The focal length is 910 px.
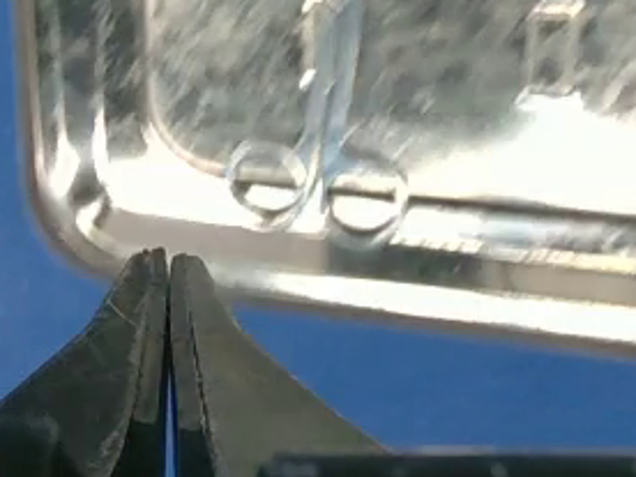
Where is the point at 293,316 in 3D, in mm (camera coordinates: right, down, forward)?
(-8, 24, 292)

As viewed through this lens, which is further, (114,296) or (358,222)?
(358,222)

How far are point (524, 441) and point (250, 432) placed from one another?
0.147 feet

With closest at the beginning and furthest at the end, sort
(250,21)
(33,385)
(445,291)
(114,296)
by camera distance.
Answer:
(33,385)
(114,296)
(250,21)
(445,291)

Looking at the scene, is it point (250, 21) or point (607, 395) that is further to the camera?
point (607, 395)

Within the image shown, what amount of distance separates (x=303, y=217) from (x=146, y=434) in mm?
204

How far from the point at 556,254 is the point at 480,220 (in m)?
0.023

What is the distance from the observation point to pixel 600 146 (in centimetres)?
25.7

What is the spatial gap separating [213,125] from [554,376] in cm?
12.8

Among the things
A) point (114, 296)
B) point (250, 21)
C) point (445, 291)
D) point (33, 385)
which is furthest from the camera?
point (445, 291)

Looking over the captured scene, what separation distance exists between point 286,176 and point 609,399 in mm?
118

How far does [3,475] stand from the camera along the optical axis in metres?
0.032

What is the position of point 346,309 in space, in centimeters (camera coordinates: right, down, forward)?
(0.8, 2.2, 28.7)

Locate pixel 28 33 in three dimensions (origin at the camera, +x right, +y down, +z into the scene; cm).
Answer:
(-8.9, -6.3, 26.8)

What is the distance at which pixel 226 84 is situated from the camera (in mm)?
266

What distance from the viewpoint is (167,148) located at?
277 mm

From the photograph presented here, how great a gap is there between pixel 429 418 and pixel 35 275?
0.454 ft

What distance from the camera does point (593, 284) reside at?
273mm

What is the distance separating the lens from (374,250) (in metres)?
0.279

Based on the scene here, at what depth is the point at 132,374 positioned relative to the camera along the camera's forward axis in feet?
0.300

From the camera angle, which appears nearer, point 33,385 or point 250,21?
point 33,385

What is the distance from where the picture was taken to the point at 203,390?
0.290ft

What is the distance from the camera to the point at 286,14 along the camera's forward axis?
256mm
